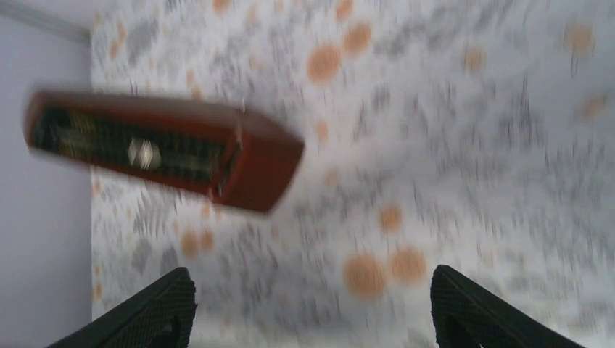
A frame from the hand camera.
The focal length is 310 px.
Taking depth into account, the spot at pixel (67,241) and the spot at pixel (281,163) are six hundred six millimetres apart.
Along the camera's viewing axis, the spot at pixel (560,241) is one hundred eighty-six millimetres out.
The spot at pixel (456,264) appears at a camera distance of two hundred twenty millimetres.
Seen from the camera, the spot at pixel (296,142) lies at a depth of three hundred five millimetres.
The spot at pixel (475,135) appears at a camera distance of two hundred nineteen millimetres.
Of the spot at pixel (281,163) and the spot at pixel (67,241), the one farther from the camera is the spot at pixel (67,241).
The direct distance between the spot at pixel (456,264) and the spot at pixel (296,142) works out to one hundred seventy-three millimetres.
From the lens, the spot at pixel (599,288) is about one hundred seventy-five millimetres away.
